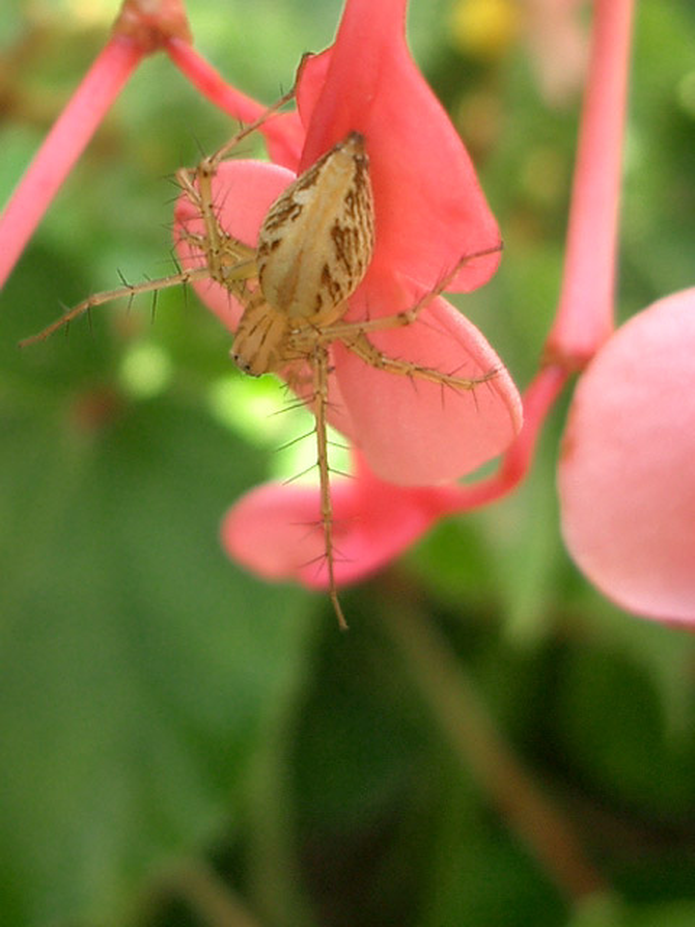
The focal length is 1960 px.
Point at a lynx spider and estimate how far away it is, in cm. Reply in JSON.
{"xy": [296, 287], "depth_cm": 6.7}
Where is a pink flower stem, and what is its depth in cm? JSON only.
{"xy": [517, 449], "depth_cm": 7.1}
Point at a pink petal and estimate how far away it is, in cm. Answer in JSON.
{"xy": [300, 540], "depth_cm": 7.9}
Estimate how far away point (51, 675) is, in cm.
10.4
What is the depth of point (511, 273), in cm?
11.0
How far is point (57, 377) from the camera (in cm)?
10.7
